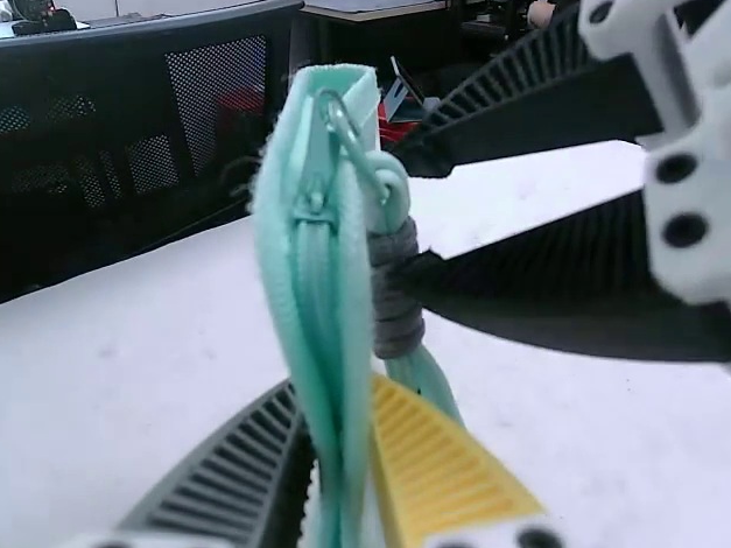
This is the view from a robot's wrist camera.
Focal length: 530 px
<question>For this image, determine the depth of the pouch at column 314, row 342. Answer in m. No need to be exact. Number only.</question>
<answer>0.10</answer>
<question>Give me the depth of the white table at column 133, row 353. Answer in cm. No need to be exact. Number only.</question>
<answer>40</answer>
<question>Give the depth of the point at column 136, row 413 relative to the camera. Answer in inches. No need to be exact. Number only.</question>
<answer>14</answer>
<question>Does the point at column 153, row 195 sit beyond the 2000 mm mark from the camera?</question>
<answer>no</answer>
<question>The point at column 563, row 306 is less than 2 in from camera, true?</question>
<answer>no</answer>
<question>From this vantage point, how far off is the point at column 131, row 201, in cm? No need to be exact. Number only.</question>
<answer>64</answer>
